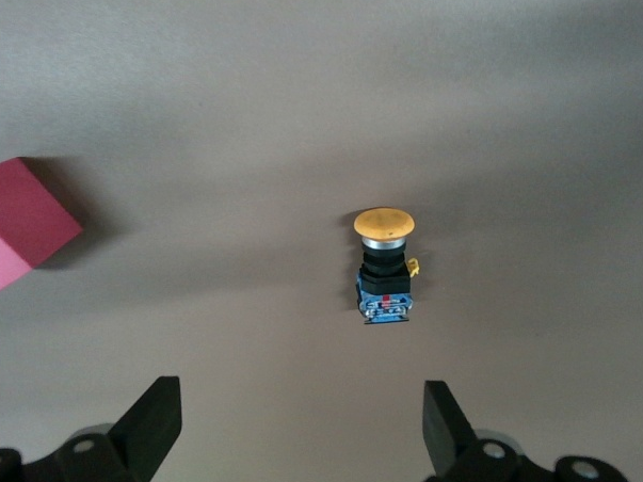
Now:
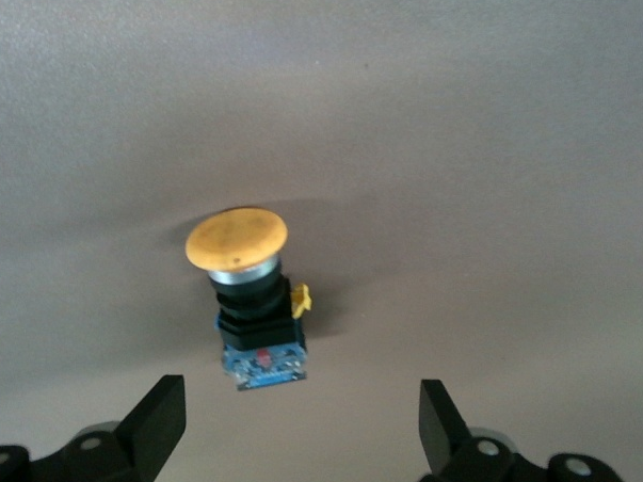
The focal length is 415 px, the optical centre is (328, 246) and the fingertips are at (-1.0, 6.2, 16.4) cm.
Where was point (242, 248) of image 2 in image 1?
[393, 228]
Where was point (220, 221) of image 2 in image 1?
[374, 213]
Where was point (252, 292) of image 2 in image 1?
[387, 257]
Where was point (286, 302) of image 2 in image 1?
[404, 267]
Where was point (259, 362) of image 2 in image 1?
[382, 305]
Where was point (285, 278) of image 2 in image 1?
[404, 253]
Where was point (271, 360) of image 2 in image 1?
[390, 304]
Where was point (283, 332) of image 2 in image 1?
[401, 285]
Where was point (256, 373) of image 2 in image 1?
[379, 312]
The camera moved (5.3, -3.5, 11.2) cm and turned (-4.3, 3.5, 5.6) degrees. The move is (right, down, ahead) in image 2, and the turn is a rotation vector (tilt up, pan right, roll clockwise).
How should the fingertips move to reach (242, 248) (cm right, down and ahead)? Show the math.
Same point in image 1: (393, 228)
Lens distortion: small
With the camera's turn undone = (393, 228) rotated by (4.3, -3.5, -5.6) degrees = (364, 192)
Parallax in x = 364 − 242 = 122 px
Pixels from centre = 364 − 328 = 36 px
Depth = (focal length × move right − pixels from centre × move ahead) ÷ parallax = (415 × 5.3 − 36 × 11.2) ÷ 122 = (2199.5 − 403.2) ÷ 122 = 1796.3 ÷ 122 = 14.7 cm
Right of the camera = (x − centre x) × depth ÷ focal length = (242 − 328) × 14.7 ÷ 415 = -3.0 cm
Down from the camera = (y − centre y) × depth ÷ focal length = (248 − 246) × 14.7 ÷ 415 = 0.1 cm
From the fingertips = (right, down, depth) − fingertips = (-3.0, 0.1, 14.7) − (-1.0, 6.2, 16.4) = (-2.0, -6.1, -1.7) cm
Is that point where the fingertips would close? no
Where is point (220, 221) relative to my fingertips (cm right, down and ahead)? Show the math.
Same point in image 1: (374, 213)
Lens distortion: small
With the camera's turn undone = (374, 213) rotated by (4.3, -3.5, -5.6) degrees = (344, 179)
Parallax in x = 344 − 220 = 124 px
Pixels from centre = 344 − 328 = 16 px
Depth = (focal length × move right − pixels from centre × move ahead) ÷ parallax = (415 × 5.3 − 16 × 11.2) ÷ 124 = (2199.5 − 179.2) ÷ 124 = 2020.3 ÷ 124 = 16.3 cm
Right of the camera = (x − centre x) × depth ÷ focal length = (220 − 328) × 16.3 ÷ 415 = -4.2 cm
Down from the camera = (y − centre y) × depth ÷ focal length = (221 − 246) × 16.3 ÷ 415 = -1.0 cm
From the fingertips = (right, down, depth) − fingertips = (-4.2, -1.0, 16.3) − (-1.0, 6.2, 16.4) = (-3.2, -7.2, -0.1) cm
Is that point where the fingertips would close? no
